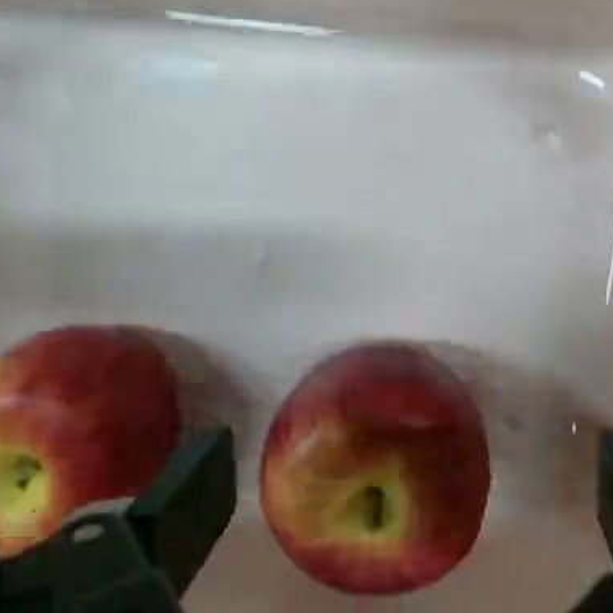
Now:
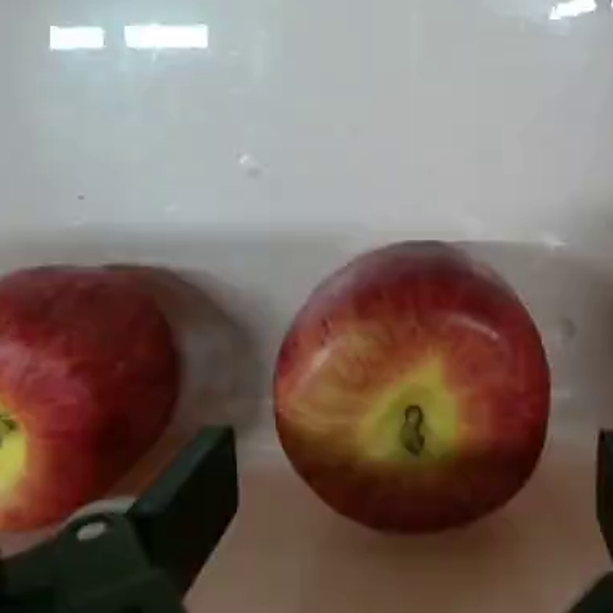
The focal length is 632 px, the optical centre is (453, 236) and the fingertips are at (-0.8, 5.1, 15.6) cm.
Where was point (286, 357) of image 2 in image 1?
[274, 438]
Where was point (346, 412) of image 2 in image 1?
[319, 489]
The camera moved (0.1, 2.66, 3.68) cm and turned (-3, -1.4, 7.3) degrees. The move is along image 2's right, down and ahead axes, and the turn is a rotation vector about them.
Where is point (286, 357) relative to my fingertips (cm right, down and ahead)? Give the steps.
In image 1: (274, 438)
Lens distortion: small
With the camera's turn undone = (274, 438) rotated by (3, 1.4, -7.3) degrees = (318, 421)
Shift in y = 421 - 357 = 64 px
Pixels from centre = 421 - 236 = 185 px
Depth = (focal length × move down - pixels from centre × move ahead) / shift = (632 × 2.66 - 185 × 3.68) / 64 = (1681.12 - 680.8) / 64 = 1000.32 / 64 = 15.6 cm
Right of the camera = (x - centre x) × depth / focal length = (286 - 453) × 15.6 / 632 = -4.1 cm
Down from the camera = (y - centre y) × depth / focal length = (357 - 236) × 15.6 / 632 = 3.0 cm
Offset = (right, down, depth) - fingertips = (-4.1, 3.0, 15.6) - (-0.8, 5.1, 15.6) = (-3.3, -2.1, 0.0) cm
If I closed now, would that point be between the fingertips? no
